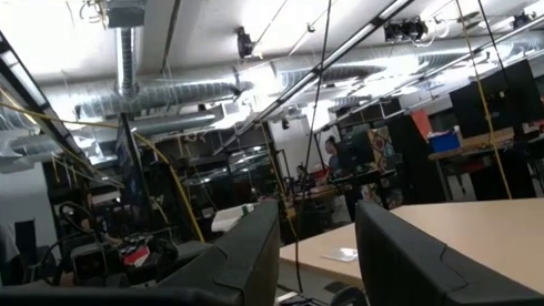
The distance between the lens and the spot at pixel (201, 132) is 220.2 inches.
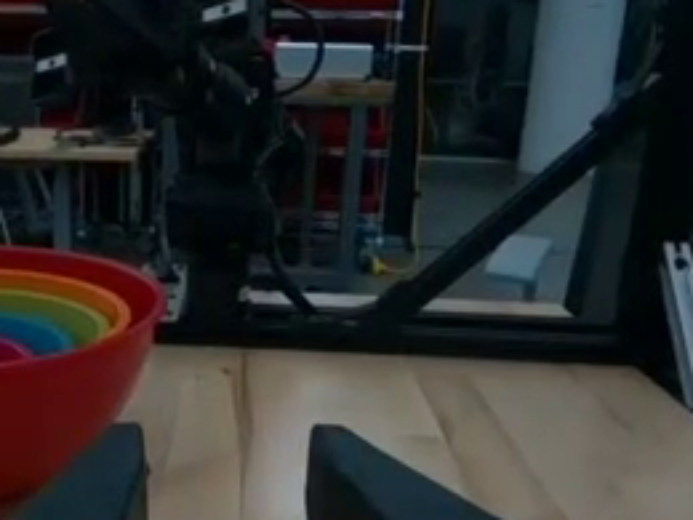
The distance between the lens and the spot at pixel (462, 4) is 197.8 inches.
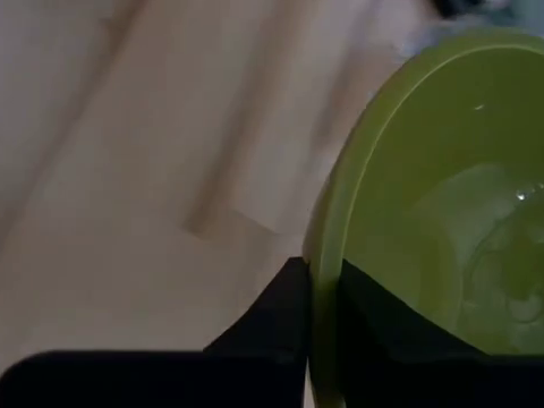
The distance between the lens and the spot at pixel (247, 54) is 9.3 inches.
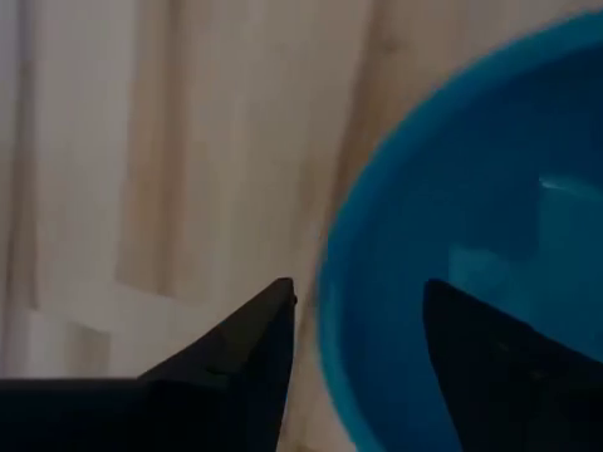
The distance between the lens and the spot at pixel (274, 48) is 6.4 inches.
